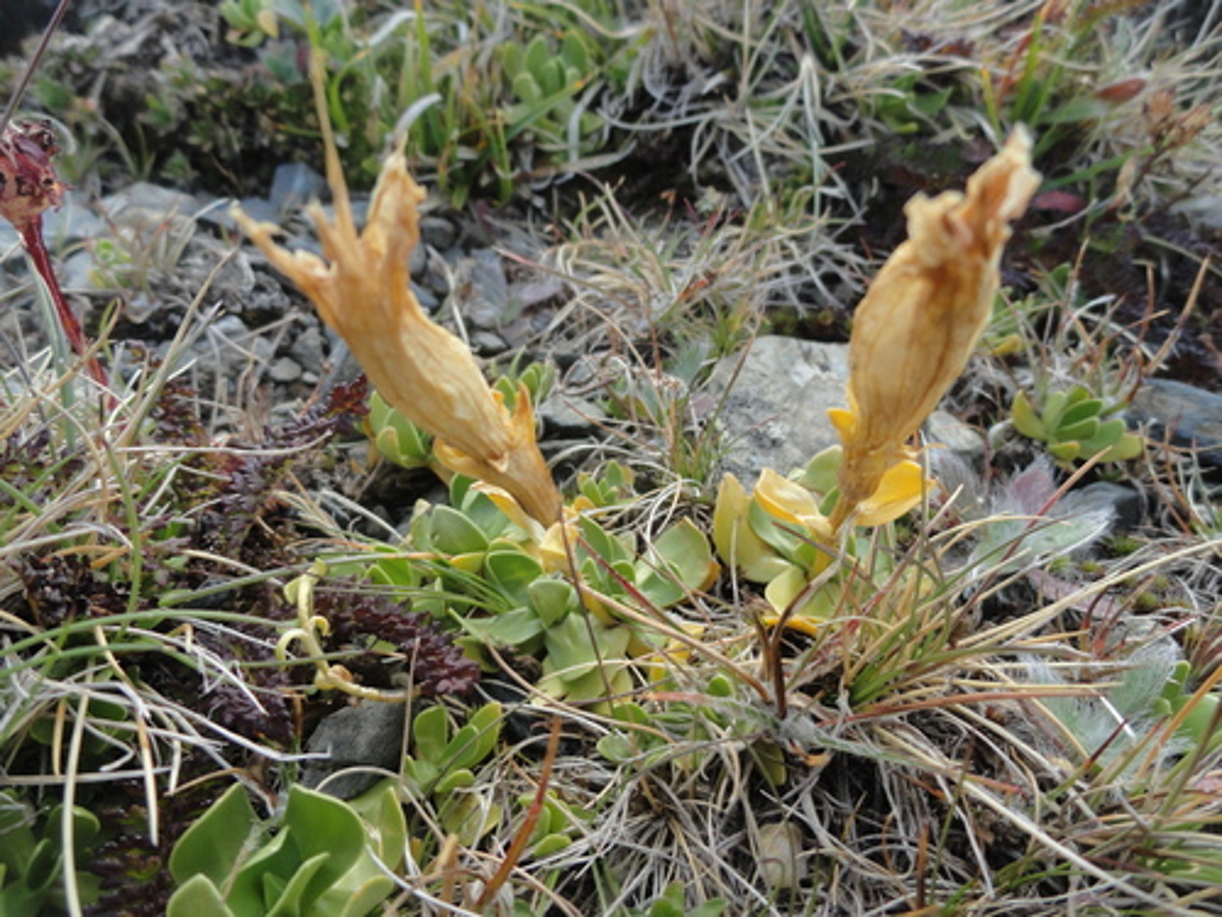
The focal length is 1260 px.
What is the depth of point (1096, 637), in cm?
15.8
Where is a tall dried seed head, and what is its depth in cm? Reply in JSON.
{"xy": [925, 314], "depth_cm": 11.5}
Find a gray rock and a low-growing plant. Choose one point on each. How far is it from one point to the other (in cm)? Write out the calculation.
Gray rock: pixel (800, 407), depth ~ 19.9 cm
Low-growing plant: pixel (1076, 426), depth ~ 19.6 cm
Offset across the image ~ 4.3 cm
Depth offset = 19.9 - 19.6 = 0.3 cm
Straight-line distance = sqrt(offset across the image**2 + depth offset**2) = sqrt(4.3**2 + 0.3**2) = 4.3 cm
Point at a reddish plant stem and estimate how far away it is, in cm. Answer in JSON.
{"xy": [57, 294], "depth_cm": 15.9}
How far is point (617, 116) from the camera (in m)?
0.265
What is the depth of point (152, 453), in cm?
16.3
